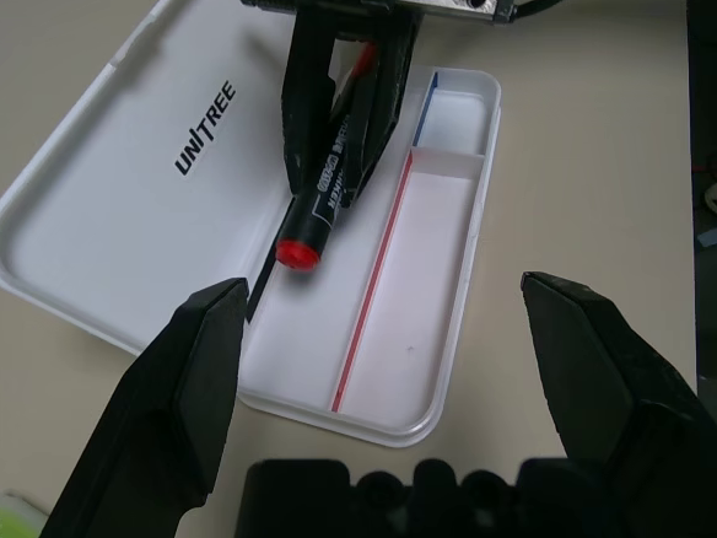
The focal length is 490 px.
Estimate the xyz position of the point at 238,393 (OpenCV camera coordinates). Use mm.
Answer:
(-47, 49, 188)

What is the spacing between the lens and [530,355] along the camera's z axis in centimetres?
19.6

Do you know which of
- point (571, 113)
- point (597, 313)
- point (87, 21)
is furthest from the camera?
point (87, 21)

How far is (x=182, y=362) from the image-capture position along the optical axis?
84 mm

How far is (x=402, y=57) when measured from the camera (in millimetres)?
193

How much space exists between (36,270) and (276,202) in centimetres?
10.5

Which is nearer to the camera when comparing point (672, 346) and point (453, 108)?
point (672, 346)

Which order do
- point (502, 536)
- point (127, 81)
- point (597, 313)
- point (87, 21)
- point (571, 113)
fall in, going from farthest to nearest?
point (87, 21), point (571, 113), point (127, 81), point (597, 313), point (502, 536)

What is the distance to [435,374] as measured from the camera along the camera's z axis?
0.624 feet

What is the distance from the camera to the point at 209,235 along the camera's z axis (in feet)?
0.655

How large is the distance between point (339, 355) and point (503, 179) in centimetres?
12.2

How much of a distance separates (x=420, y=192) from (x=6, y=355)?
0.655ft

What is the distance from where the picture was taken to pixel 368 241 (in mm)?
223

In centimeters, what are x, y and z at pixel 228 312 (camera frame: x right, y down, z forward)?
(-2.9, 1.0, 10.8)

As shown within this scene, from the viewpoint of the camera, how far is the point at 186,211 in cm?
19.4

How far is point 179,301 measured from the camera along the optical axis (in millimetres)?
185

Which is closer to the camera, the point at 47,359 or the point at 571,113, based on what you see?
the point at 47,359

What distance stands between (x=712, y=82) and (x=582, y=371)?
1525 millimetres

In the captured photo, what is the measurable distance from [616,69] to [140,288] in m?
0.281

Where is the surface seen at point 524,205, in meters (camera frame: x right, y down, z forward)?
(0.080, -0.030, 0.235)

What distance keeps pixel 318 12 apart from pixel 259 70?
51 millimetres

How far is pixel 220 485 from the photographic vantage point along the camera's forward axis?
6.88 inches

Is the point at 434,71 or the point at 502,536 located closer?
the point at 502,536
